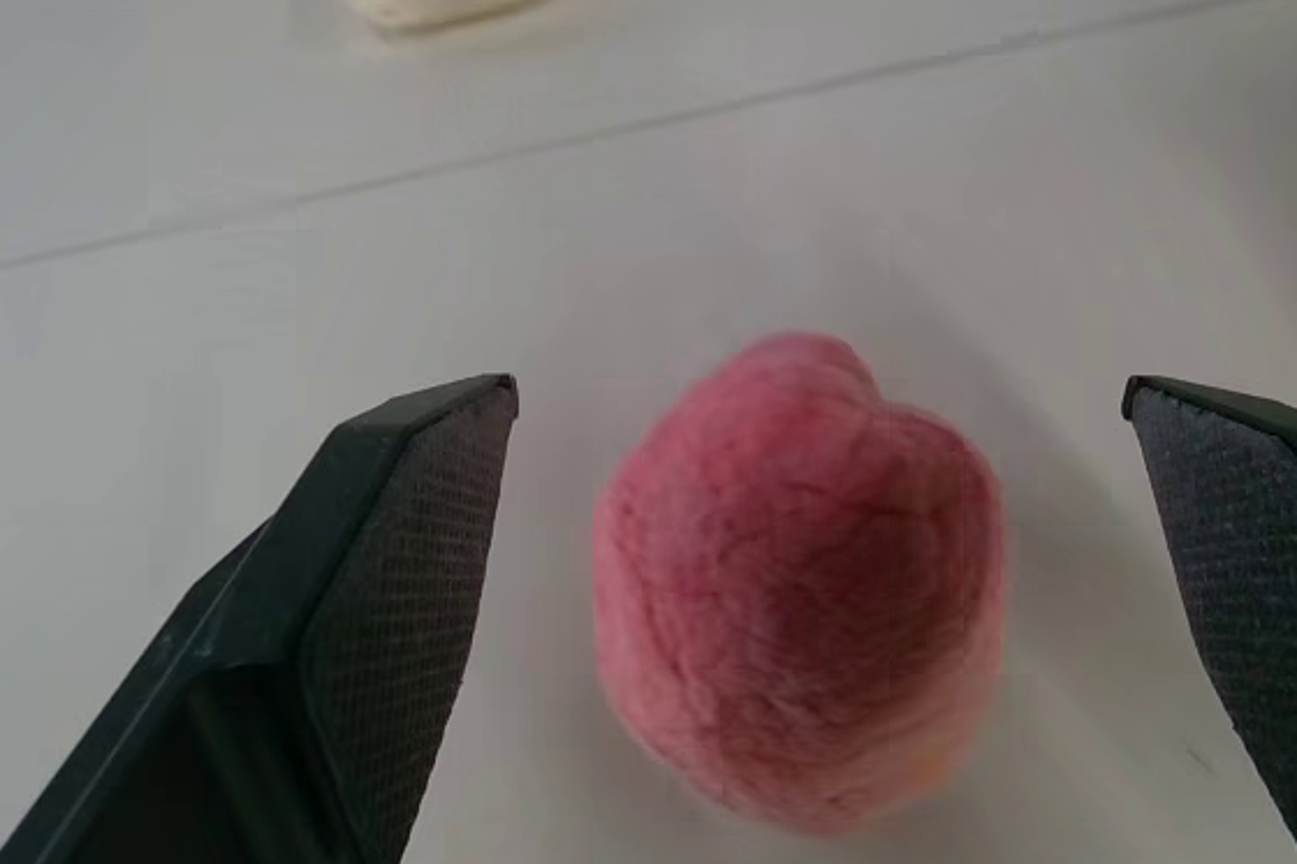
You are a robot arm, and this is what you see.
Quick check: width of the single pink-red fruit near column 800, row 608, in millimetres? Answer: Around 58 millimetres across.
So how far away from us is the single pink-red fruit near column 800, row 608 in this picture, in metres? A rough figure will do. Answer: The depth is 0.11 metres.
